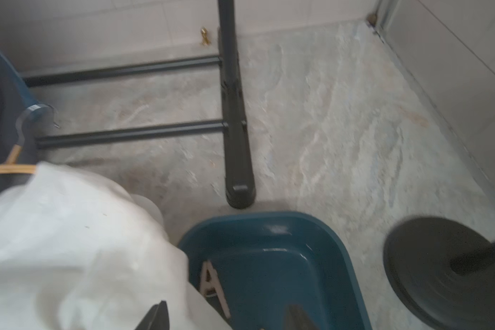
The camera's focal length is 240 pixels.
> To put the stand @ (451, 277) where the white t-shirt @ (22, 248) is, should it go right or left in the photo?
left
> Is the gripper situated to the left of the blue tray @ (318, 248)? Answer yes or no.
yes
> Does a forward translation of 20 centimetres leave the gripper's fingertips short of the point level with the blue tray @ (318, 248)? Answer yes or no.
no
